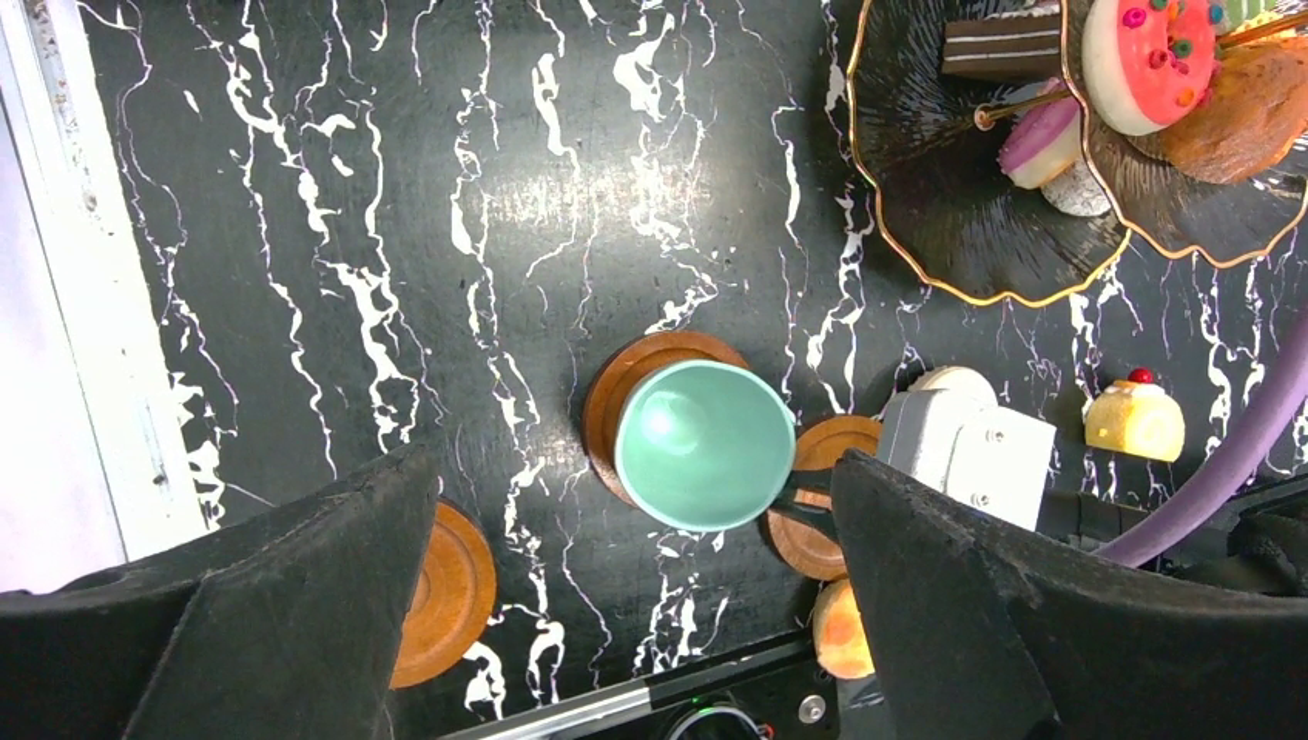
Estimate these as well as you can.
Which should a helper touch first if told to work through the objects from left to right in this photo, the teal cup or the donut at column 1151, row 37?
the teal cup

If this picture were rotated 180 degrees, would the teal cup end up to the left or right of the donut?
right

